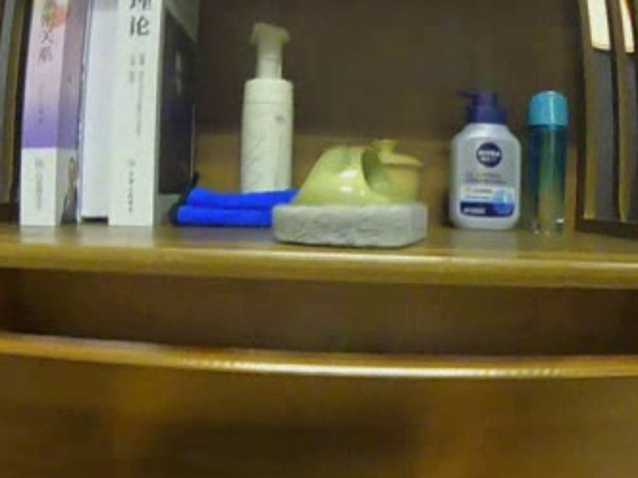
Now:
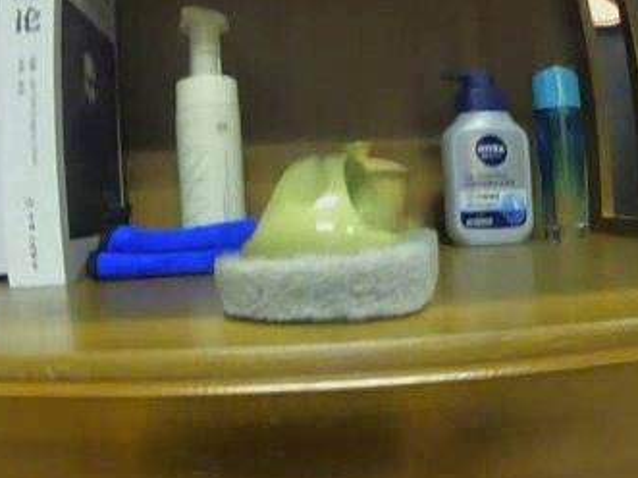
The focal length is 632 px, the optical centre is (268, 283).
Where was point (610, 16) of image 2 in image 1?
[606, 49]
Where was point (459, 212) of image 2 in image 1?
[459, 202]
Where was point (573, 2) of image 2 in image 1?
[576, 34]
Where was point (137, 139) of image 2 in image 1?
[209, 123]
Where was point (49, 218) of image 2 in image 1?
[145, 176]
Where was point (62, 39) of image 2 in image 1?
[164, 43]
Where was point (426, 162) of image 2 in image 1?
[438, 161]
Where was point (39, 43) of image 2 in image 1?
[147, 44]
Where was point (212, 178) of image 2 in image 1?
[267, 158]
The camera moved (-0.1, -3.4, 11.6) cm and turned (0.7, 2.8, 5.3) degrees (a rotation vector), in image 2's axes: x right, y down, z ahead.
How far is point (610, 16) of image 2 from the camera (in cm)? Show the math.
Match in image 1: (606, 49)
Lens distortion: too large to triangulate
Estimated depth: about 42.9 cm
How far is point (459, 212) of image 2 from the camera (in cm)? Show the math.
Match in image 1: (459, 202)
Lens distortion: too large to triangulate
Estimated depth: about 41.5 cm
